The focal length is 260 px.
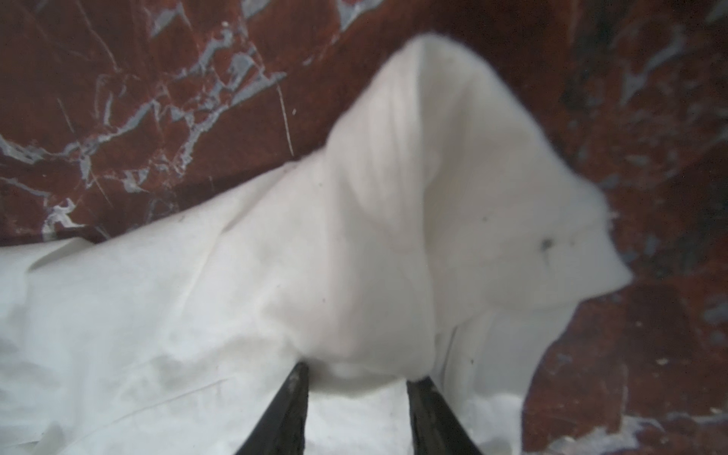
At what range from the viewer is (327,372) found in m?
0.094

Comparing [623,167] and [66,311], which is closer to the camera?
[623,167]

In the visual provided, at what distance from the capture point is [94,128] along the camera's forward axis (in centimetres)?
10.2

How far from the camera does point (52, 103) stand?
0.339 feet

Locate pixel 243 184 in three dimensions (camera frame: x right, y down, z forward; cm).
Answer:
(-4.1, -1.5, 9.5)

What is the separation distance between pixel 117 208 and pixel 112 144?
0.025m

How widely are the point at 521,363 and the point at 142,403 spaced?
154 mm

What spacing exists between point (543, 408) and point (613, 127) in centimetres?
9.1

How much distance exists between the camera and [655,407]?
85 mm

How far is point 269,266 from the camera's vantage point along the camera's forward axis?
8.5 centimetres

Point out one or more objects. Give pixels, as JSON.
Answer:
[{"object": "shirt", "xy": [413, 197]}]

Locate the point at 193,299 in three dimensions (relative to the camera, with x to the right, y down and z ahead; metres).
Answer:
(-0.060, 0.025, 0.096)

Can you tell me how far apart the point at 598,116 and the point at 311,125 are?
81 mm

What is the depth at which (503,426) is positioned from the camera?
0.098 meters

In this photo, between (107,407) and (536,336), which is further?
(107,407)

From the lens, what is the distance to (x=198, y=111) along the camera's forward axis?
0.091 metres

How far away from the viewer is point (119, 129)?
0.100 metres
